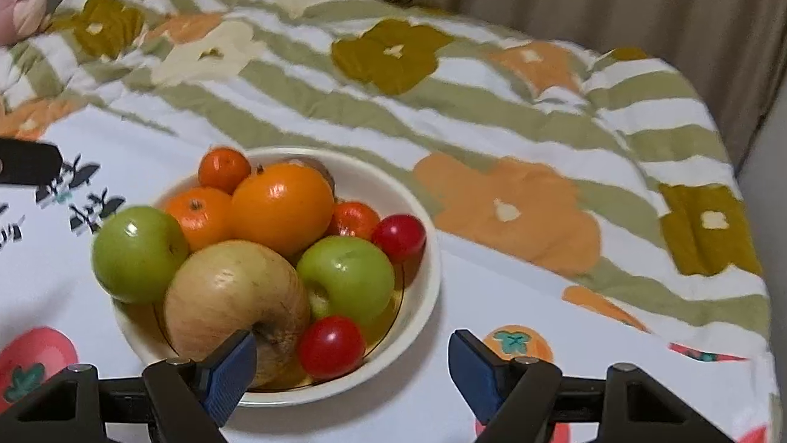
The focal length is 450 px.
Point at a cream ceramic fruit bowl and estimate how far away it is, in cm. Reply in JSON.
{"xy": [418, 308], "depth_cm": 23.5}
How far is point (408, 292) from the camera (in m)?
0.263
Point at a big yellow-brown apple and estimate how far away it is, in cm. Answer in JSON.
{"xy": [236, 305], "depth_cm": 18.8}
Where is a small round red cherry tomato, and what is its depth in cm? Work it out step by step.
Position in the image: (331, 347)
Edges: (299, 361), (361, 335)
Span in pixels = √((361 - 299)² + (361 - 335)²) = 67 px
Real span ≈ 3.2 cm
Depth = focal length · real span / span in pixels = 450 · 3.2 / 67 = 21.5 cm
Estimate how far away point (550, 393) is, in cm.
7.9
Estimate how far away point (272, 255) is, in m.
0.208
